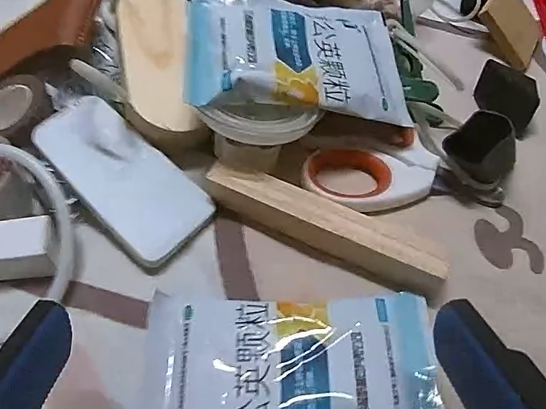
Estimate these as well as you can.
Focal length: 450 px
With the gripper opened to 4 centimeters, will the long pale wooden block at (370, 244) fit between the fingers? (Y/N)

Y

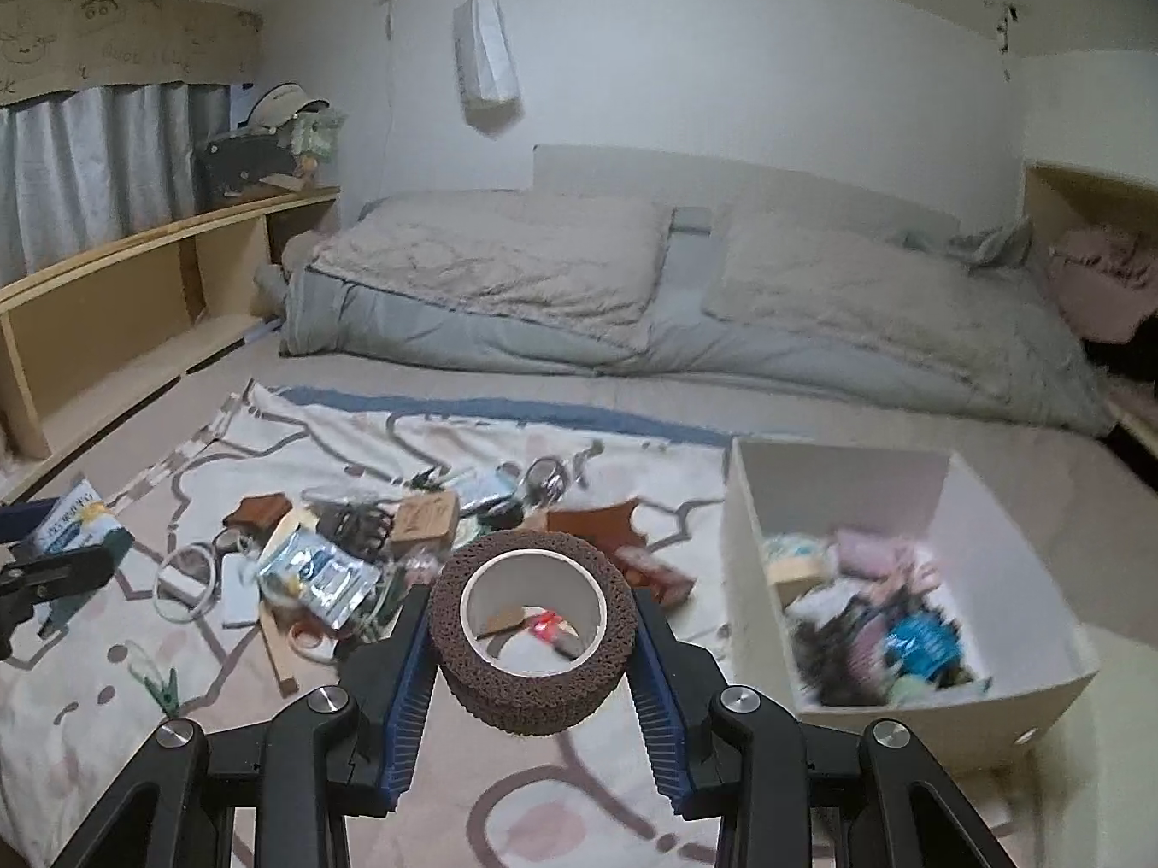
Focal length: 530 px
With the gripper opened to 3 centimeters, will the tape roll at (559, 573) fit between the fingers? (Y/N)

N

